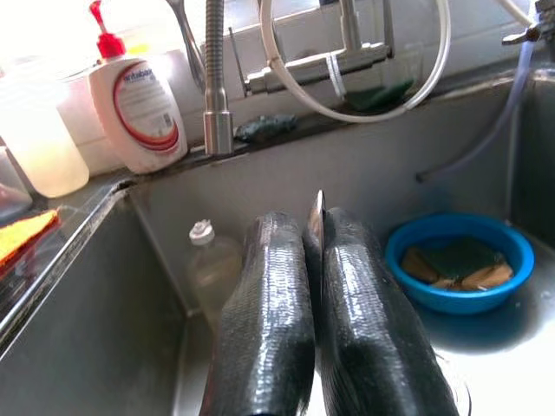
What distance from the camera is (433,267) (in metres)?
0.46

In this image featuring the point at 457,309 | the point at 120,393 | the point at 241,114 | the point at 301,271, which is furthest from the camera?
the point at 241,114

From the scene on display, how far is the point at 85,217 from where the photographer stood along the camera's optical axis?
35.4cm

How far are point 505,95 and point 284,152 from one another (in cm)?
29.2

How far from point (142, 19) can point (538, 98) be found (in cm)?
51.3

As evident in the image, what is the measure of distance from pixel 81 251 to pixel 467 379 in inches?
15.39

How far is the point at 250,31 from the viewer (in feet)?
1.34

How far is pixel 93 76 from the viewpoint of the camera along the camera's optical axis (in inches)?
14.97

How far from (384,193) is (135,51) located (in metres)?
0.38

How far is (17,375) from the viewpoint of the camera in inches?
8.08

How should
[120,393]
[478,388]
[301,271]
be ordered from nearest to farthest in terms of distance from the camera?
[301,271]
[120,393]
[478,388]

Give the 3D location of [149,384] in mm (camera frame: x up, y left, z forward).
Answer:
(-183, 135, 352)

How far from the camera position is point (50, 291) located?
0.25 m

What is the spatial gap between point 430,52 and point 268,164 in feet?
0.84

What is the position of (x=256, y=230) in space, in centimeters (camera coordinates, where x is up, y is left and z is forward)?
(-0.6, 0.6, 8.4)

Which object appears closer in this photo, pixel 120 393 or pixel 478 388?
pixel 120 393

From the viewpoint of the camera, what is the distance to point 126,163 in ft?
1.40

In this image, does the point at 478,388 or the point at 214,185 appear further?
the point at 214,185

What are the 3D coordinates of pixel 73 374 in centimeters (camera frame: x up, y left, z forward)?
(-12.3, 15.1, 24.9)

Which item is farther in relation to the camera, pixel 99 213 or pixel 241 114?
pixel 241 114

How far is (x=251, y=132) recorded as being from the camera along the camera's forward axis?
423 mm

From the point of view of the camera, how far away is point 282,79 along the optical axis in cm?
39.5

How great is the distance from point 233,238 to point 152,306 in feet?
0.44
